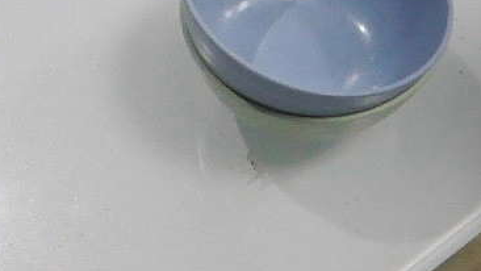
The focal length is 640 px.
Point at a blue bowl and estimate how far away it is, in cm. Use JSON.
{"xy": [317, 20], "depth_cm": 36.1}
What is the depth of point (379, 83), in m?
0.34
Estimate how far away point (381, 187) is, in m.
0.34
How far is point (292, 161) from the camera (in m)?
0.35
